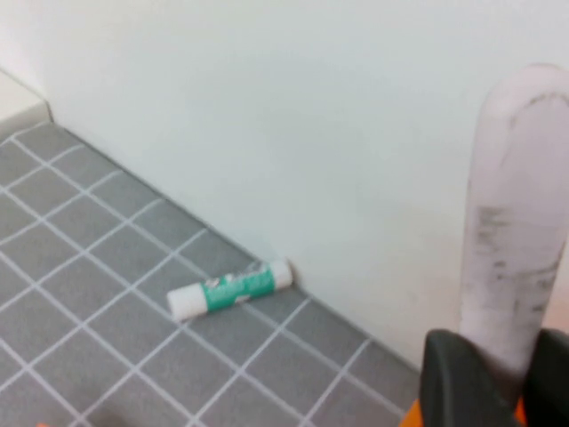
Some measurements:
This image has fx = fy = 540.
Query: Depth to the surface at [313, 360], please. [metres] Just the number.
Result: 0.333
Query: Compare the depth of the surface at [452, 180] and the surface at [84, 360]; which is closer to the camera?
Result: surface at [452, 180]
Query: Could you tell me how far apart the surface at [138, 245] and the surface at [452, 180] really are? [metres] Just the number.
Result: 0.236
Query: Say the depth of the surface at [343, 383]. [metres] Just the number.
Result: 0.323
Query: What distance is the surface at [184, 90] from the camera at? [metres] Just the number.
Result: 0.312
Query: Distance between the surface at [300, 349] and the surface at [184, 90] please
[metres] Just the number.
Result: 0.172
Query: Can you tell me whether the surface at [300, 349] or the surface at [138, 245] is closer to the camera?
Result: surface at [300, 349]
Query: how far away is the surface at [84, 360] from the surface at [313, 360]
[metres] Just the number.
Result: 0.137
